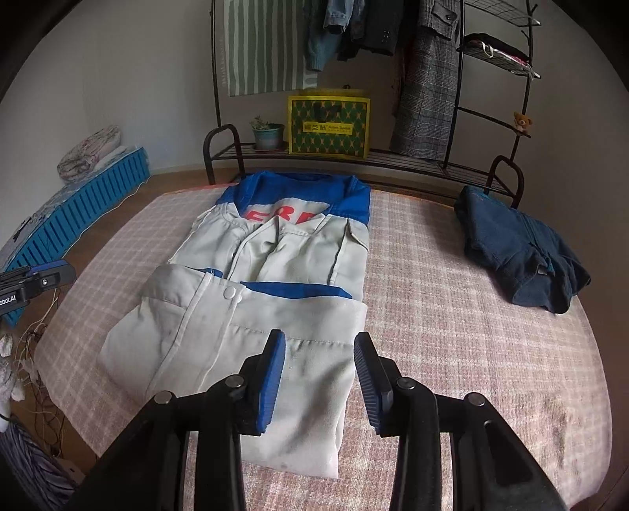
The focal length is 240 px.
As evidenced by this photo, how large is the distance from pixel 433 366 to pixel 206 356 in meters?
0.24

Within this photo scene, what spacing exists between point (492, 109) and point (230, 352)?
1652 millimetres

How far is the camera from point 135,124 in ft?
4.40

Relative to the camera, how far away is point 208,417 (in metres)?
0.06

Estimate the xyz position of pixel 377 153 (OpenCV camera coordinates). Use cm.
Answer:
(29.5, -57.2, 105.5)

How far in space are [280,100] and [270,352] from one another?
1494 millimetres

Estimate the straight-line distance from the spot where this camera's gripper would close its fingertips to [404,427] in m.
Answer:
0.08

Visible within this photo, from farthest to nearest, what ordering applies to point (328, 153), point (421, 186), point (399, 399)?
point (421, 186)
point (328, 153)
point (399, 399)

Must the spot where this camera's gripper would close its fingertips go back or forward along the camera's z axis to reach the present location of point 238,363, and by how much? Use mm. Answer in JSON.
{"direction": "forward", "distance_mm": 71}

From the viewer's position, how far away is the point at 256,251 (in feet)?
1.09

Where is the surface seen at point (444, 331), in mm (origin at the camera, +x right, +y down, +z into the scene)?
(164, 77, 273)

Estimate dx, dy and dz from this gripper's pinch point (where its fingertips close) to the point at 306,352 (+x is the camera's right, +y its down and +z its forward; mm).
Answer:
(-10, 37, 78)

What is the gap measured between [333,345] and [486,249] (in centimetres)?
30.5

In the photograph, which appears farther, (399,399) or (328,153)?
(328,153)

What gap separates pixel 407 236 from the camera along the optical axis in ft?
1.35

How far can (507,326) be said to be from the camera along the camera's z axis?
27.5cm

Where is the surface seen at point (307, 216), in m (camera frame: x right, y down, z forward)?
(-0.016, -0.097, 0.423)

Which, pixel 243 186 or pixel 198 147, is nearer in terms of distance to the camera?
pixel 243 186

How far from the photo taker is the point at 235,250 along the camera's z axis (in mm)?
318

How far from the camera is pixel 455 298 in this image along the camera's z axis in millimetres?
308

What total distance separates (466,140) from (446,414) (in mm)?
1537

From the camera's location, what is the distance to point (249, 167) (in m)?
1.46

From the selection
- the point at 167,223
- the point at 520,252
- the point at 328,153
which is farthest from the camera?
the point at 328,153

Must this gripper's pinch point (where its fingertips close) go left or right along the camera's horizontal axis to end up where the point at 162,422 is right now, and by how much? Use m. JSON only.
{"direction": "left", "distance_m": 0.047}

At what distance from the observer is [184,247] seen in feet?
1.09

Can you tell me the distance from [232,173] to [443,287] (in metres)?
1.49

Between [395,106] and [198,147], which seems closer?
[395,106]
